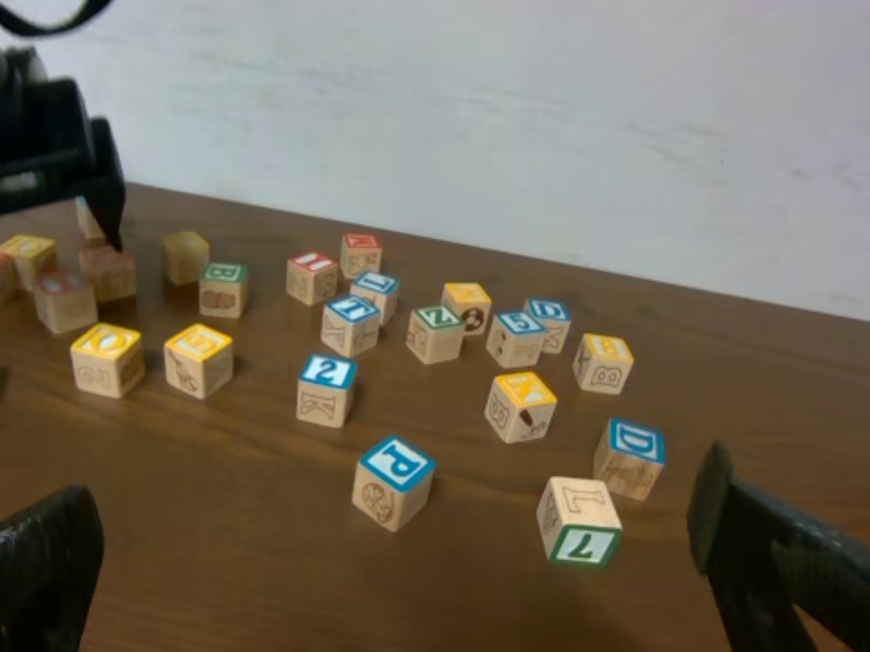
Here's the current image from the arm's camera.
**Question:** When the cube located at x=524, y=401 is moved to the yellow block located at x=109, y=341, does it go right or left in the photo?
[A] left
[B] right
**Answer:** [A] left

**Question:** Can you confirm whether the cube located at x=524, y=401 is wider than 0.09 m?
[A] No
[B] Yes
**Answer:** [A] No

